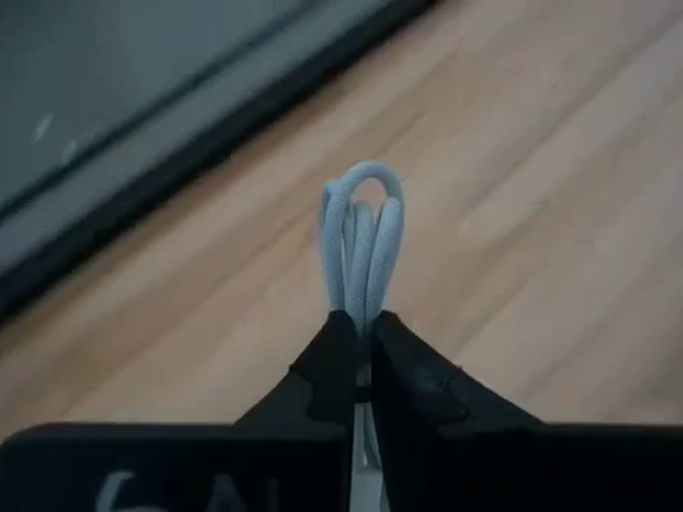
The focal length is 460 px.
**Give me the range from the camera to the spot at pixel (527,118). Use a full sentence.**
Seen from the camera, the spot at pixel (527,118) lies at a depth of 28 cm.

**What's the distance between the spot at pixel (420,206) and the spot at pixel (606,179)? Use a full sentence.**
The spot at pixel (420,206) and the spot at pixel (606,179) sit about 10 cm from each other.

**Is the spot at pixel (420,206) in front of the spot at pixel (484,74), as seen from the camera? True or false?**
True.

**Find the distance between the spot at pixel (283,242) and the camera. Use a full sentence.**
The distance from the camera to the spot at pixel (283,242) is 26 cm.

